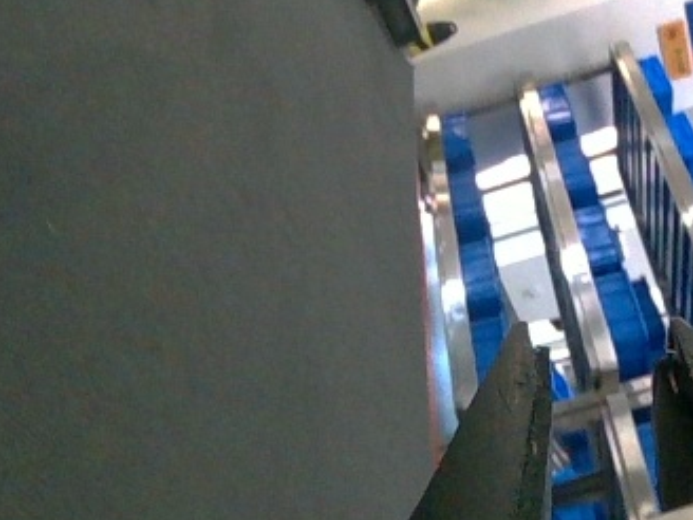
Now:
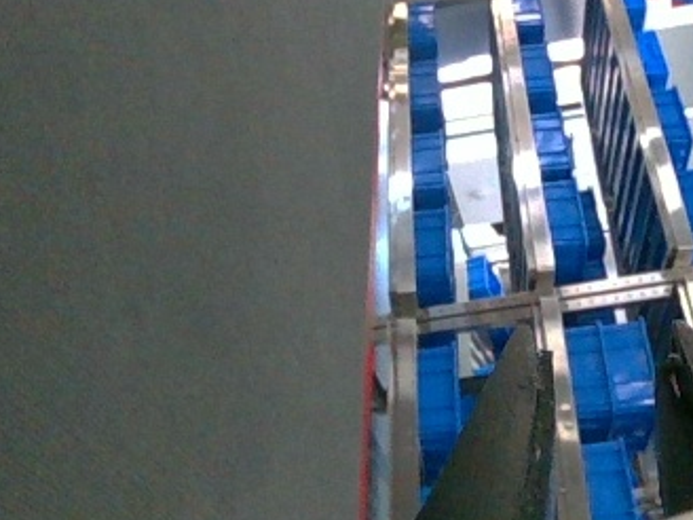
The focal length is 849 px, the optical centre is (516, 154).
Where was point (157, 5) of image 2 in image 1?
[213, 228]
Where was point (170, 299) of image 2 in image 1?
[251, 504]
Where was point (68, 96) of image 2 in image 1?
[148, 341]
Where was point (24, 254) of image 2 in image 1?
[124, 502]
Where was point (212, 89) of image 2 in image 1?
[268, 289]
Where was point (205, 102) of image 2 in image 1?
[264, 304]
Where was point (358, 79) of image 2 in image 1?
[400, 230]
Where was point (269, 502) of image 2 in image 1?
out of view
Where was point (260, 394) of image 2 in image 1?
out of view
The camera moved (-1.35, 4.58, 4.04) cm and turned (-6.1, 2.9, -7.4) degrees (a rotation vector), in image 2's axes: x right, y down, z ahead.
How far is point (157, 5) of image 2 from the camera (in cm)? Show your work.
Match in image 1: (213, 228)
Lens distortion: small
With the camera's turn undone = (213, 228) rotated by (6.1, -2.9, 7.4) degrees = (163, 95)
Parallax in y = 95 - 5 = 90 px
Pixels from centre = 95 - 154 = -59 px
Depth = (focal length * move down - pixels from centre * move ahead) / parallax = (849 * 4.58 - (-59) * 4.04) / 90 = (3888.42 - (-238.36)) / 90 = 4126.78 / 90 = 45.9 cm
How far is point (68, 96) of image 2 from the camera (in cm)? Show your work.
Match in image 1: (148, 341)
Lens distortion: small
With the camera's turn undone = (148, 341) rotated by (6.1, -2.9, 7.4) degrees = (86, 200)
Parallax in y = 200 - 96 = 104 px
Pixels from centre = 200 - 154 = 46 px
Depth = (focal length * move down - pixels from centre * move ahead) / parallax = (849 * 4.58 - 46 * 4.04) / 104 = (3888.42 - 185.84) / 104 = 3702.58 / 104 = 35.6 cm
